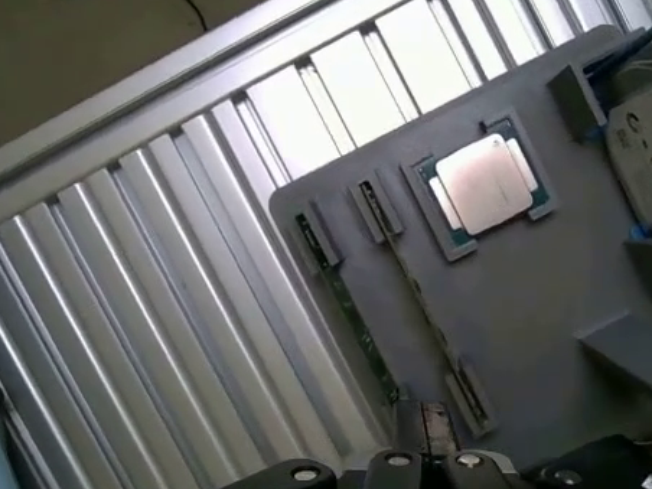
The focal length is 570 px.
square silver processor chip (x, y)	(x=483, y=182)
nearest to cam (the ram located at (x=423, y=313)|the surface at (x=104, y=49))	The ram located at (x=423, y=313).
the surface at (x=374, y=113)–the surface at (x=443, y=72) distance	43 millimetres.
